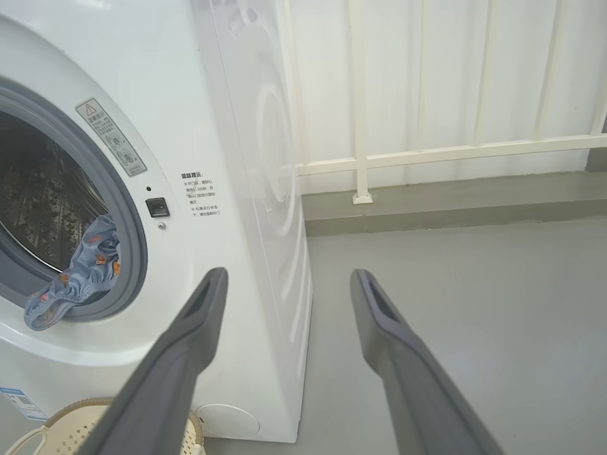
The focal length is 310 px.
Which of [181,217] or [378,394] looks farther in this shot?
[378,394]

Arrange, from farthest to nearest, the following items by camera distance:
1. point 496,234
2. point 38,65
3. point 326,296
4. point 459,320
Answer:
point 496,234 → point 326,296 → point 459,320 → point 38,65

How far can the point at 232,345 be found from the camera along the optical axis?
0.375 m

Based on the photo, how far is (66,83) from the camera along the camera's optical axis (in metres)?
0.257

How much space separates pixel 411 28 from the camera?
32.12 inches

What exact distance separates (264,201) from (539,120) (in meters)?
0.937

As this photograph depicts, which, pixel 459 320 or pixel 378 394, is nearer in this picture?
pixel 378 394

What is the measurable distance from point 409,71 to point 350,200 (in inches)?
16.25

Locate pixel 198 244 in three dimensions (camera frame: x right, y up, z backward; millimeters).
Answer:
(-106, -17, -308)

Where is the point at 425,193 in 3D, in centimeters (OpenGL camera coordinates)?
(40.2, 11.3, -104.7)

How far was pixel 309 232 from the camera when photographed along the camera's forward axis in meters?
1.014

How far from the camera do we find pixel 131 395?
55 millimetres

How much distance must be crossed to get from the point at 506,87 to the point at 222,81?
92.3 centimetres

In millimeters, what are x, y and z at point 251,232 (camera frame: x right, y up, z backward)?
(-54, -6, -322)

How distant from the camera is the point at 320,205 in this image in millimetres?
1064

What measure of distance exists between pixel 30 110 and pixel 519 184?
3.942 feet

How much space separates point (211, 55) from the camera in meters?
0.242

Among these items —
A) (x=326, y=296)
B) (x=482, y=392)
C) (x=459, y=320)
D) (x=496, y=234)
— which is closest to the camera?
(x=482, y=392)

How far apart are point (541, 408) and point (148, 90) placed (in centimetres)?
69.2

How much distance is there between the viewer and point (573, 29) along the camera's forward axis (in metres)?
0.801

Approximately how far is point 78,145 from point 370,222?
2.709 ft

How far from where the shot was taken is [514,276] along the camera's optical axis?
29.77 inches
